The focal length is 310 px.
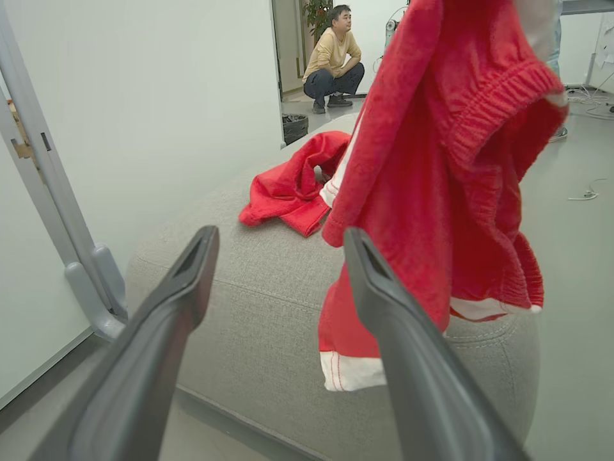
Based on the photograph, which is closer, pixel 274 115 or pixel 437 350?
pixel 437 350

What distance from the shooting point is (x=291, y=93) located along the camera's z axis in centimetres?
434.1

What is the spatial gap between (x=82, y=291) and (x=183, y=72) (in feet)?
2.035

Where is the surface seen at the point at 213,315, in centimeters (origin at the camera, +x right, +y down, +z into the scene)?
(-11.5, 10.5, 38.1)

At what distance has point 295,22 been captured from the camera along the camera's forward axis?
383.2 centimetres

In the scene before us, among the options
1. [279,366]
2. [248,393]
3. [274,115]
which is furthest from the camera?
[274,115]

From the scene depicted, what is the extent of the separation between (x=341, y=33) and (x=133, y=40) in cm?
283.1

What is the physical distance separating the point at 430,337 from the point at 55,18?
785 mm

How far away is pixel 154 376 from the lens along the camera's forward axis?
60mm

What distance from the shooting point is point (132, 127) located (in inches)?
27.47

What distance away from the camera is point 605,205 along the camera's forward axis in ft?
3.766

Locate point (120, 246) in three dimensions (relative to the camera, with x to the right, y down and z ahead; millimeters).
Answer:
(-446, 38, 710)

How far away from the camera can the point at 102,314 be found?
66.2 centimetres

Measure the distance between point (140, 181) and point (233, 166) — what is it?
1.319 ft

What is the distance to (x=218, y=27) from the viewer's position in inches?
36.58

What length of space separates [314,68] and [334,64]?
211 millimetres

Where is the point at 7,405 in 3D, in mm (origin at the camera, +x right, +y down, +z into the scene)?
(-616, 367, 570)

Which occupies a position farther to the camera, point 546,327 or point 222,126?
point 222,126

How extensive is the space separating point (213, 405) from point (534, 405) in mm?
400

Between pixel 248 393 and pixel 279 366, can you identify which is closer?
pixel 279 366

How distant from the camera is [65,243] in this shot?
591 millimetres

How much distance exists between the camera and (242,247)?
411 mm

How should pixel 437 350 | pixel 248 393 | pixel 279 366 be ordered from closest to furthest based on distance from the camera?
pixel 437 350 → pixel 279 366 → pixel 248 393
